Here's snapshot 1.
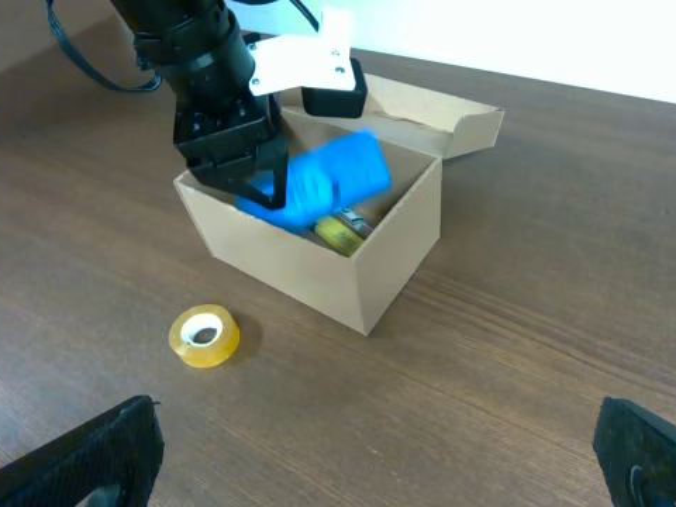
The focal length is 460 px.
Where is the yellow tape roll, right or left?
left

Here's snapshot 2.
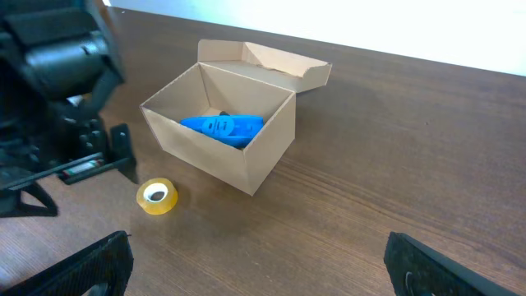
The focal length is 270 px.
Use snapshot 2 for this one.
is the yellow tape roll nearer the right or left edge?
left

